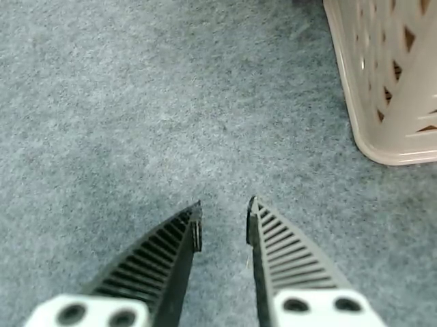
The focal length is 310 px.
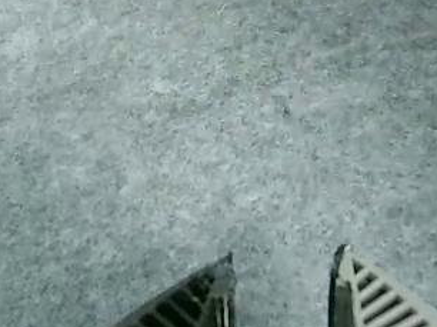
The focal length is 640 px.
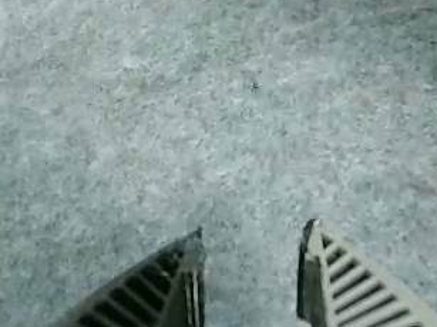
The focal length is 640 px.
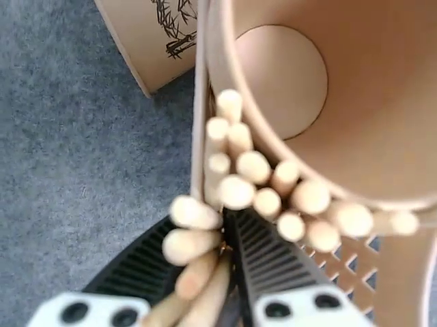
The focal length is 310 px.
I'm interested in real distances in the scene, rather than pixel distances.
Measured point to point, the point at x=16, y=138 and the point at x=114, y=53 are 3.8 inches apart.
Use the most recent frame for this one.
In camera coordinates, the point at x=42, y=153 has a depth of 9.0 inches.
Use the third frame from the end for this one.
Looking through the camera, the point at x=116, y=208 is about 7.6 inches away.
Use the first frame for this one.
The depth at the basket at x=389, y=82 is 4.7 inches.
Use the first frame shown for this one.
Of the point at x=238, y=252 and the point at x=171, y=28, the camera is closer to the point at x=238, y=252.
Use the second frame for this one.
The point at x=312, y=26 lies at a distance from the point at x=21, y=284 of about 4.6 inches.
